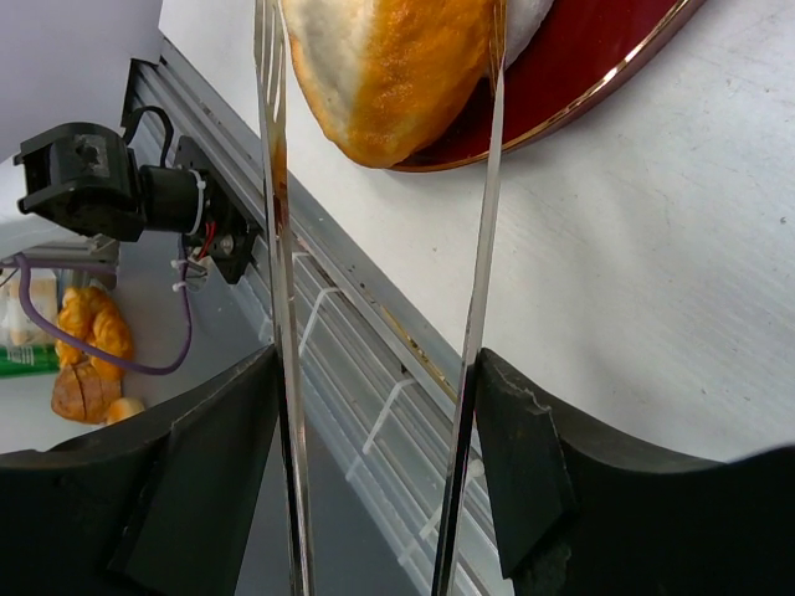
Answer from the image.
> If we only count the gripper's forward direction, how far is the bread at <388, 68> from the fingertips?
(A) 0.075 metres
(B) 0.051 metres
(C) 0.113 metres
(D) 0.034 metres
C
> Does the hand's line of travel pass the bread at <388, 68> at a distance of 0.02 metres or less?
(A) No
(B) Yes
A
